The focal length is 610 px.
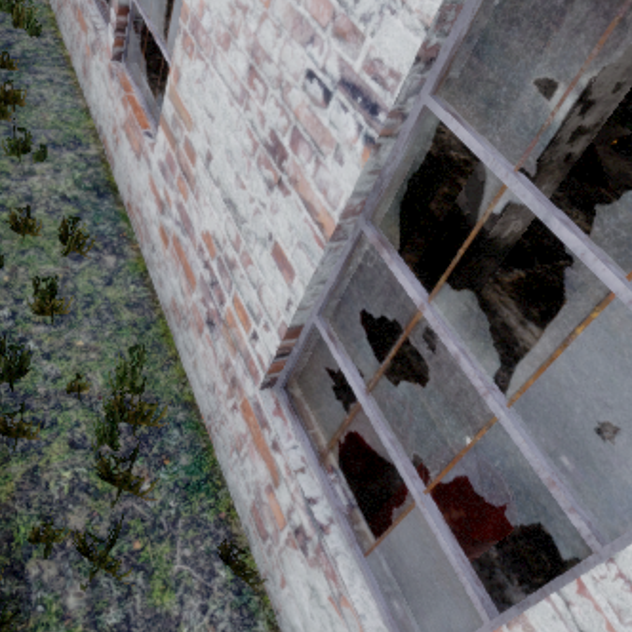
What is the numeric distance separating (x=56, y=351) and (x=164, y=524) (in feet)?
5.56

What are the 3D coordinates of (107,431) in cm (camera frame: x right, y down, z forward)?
(-159, 83, 470)

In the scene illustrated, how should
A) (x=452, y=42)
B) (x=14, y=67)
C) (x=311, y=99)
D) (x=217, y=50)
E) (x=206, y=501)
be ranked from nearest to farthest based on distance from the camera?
(x=452, y=42) < (x=311, y=99) < (x=217, y=50) < (x=206, y=501) < (x=14, y=67)

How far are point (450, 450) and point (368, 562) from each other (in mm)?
1074

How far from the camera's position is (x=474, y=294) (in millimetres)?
7241

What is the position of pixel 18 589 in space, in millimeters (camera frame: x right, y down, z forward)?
(-1912, 1690, 4080)

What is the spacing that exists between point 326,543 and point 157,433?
1.85m

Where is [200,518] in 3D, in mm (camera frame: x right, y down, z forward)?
(-876, 1438, 4773)

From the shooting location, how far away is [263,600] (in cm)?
460

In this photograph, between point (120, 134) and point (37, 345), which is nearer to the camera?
point (37, 345)

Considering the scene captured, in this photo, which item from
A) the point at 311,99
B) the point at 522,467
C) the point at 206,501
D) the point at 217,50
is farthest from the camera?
the point at 522,467

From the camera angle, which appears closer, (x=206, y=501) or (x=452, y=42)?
(x=452, y=42)

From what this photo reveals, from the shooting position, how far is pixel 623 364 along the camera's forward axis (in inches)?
293

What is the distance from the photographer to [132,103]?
5883mm

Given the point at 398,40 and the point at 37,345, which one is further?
the point at 37,345

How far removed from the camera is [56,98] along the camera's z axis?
7306 millimetres

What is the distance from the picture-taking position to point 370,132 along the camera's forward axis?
9.16 ft

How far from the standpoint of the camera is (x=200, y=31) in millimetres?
4173

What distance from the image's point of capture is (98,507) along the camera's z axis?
4.55 m

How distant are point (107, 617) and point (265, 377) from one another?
1.80 metres

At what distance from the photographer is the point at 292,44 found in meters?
3.20

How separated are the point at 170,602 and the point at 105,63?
5394mm

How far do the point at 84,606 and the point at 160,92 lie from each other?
629 cm
